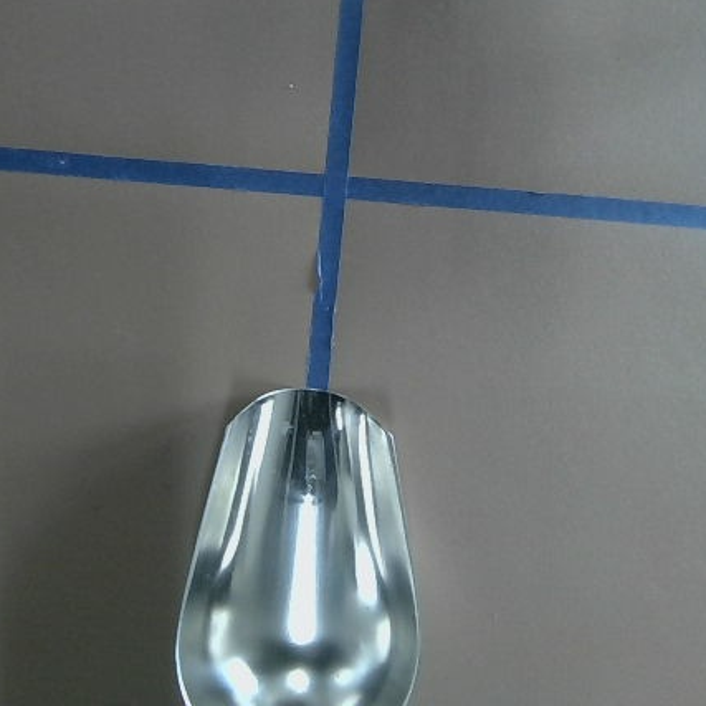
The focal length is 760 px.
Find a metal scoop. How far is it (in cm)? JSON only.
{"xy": [300, 594], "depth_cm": 31.8}
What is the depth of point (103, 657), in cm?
34.4
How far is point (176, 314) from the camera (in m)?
0.336
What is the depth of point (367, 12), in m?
0.331
